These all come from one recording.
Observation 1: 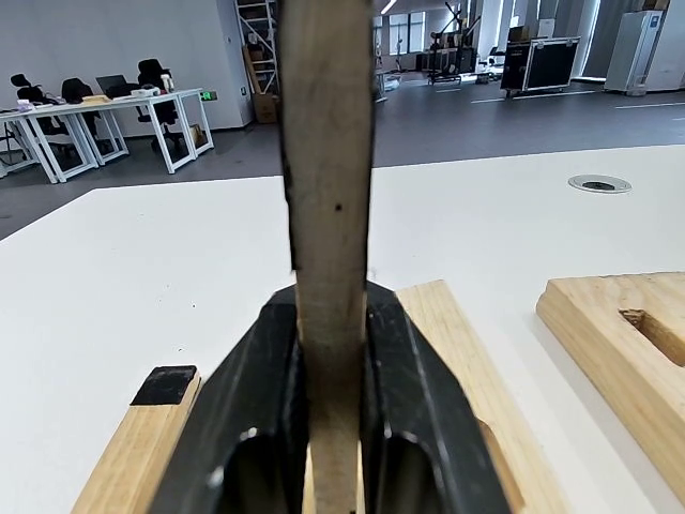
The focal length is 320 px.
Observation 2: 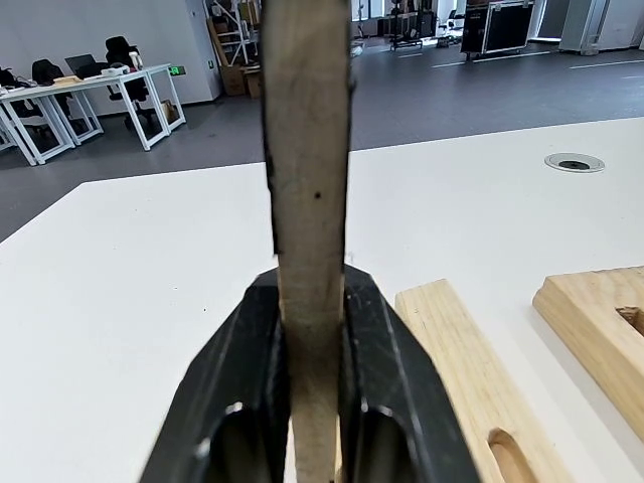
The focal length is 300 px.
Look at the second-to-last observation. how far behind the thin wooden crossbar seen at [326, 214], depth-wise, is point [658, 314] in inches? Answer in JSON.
{"value_in": 3.9}
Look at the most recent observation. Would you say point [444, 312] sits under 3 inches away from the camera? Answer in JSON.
{"value": false}
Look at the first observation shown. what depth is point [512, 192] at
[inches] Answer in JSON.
{"value_in": 14.4}
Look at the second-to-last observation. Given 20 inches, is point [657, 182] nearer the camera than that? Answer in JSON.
{"value": true}
